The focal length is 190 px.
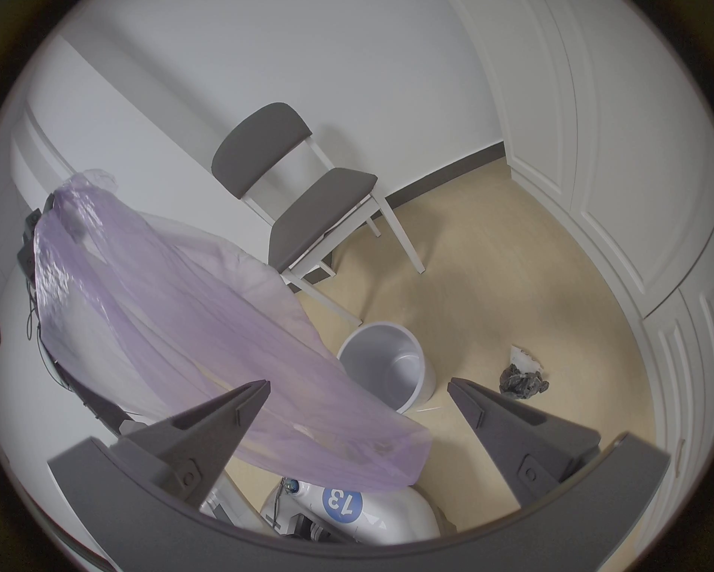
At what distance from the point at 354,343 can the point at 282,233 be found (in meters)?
0.419

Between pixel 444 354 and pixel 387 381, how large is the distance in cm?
20.7

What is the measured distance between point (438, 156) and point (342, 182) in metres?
0.640

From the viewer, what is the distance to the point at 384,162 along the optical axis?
858 mm

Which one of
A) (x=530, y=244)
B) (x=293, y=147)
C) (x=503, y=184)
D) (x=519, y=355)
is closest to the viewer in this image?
(x=519, y=355)

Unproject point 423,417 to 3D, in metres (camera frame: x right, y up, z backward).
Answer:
(0.195, -0.386, -0.486)

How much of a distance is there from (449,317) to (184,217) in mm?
1218

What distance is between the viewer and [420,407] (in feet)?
1.658

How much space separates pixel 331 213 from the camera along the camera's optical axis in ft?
1.549

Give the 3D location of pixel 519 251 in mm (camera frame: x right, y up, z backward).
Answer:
(565, 121, -547)

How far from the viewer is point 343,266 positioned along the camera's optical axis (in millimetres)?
1053

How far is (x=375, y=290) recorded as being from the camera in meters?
0.843

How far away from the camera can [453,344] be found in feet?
1.800

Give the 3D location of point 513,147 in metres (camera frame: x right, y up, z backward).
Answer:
(0.614, 0.545, -0.522)

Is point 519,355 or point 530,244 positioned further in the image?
point 530,244

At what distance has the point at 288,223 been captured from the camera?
618 millimetres

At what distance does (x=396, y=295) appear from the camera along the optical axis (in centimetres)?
76.5

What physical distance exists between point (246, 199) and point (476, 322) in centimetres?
94.8

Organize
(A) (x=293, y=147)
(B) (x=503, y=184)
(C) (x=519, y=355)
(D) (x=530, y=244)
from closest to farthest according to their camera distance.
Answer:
(C) (x=519, y=355) < (D) (x=530, y=244) < (A) (x=293, y=147) < (B) (x=503, y=184)

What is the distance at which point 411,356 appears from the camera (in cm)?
60.1

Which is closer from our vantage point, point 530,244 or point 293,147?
point 530,244

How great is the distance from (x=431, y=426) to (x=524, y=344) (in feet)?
1.157

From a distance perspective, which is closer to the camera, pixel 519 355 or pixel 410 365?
pixel 519 355
